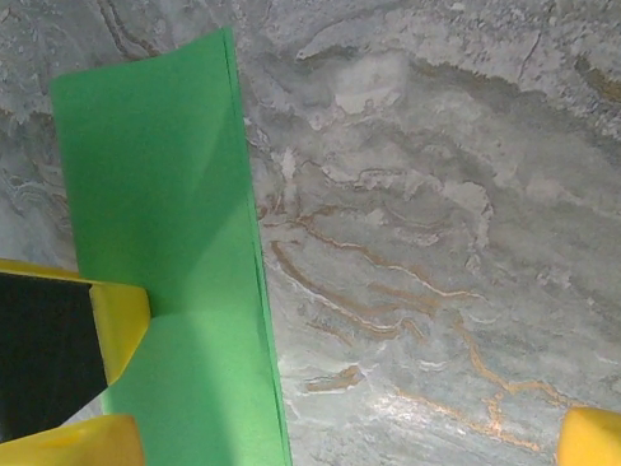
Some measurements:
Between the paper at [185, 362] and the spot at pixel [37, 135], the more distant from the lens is the spot at pixel [37, 135].
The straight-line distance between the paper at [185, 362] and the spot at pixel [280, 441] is 2.1 inches.
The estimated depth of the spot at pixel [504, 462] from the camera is 5.0 inches.
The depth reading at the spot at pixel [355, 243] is 5.9 inches.
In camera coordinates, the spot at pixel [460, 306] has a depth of 5.2 inches.
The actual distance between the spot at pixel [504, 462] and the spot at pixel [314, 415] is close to 2.5 inches.
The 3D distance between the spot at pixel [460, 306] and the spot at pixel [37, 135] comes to 9.1 inches.
